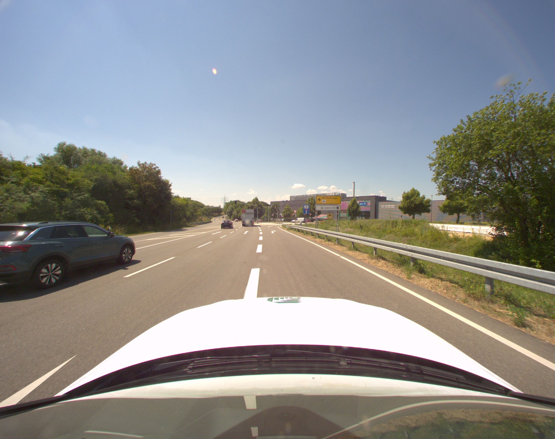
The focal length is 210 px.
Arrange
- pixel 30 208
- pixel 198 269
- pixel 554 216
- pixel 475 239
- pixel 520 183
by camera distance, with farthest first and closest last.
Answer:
pixel 30 208 → pixel 475 239 → pixel 520 183 → pixel 554 216 → pixel 198 269

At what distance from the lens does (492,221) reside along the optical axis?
12.0 m

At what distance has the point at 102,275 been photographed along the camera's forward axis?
19.3ft

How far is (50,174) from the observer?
1963 cm

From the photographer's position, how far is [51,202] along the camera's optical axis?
661 inches

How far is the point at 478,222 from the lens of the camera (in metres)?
11.8

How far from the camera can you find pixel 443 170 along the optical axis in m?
12.1

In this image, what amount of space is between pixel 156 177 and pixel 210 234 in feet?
60.6

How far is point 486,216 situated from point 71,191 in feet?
120

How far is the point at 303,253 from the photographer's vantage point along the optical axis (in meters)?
9.05

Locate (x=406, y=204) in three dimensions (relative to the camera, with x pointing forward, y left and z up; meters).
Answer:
(60.94, -36.84, 3.88)

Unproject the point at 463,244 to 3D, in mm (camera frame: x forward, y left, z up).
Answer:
(13475, -11842, -1664)

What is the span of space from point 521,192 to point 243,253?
1201cm

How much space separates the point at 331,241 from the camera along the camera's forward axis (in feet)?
43.8

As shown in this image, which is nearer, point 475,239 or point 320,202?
point 475,239

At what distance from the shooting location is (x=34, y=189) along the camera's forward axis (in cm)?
1644

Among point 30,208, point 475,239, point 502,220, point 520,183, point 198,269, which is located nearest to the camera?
point 198,269

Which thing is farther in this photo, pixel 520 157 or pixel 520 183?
pixel 520 183

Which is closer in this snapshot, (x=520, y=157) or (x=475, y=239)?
(x=520, y=157)

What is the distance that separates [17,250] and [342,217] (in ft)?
122

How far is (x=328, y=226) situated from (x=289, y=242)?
28.3 meters

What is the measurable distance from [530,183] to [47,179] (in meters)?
34.5

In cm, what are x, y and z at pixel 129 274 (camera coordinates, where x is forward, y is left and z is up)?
(589, 431, -157)
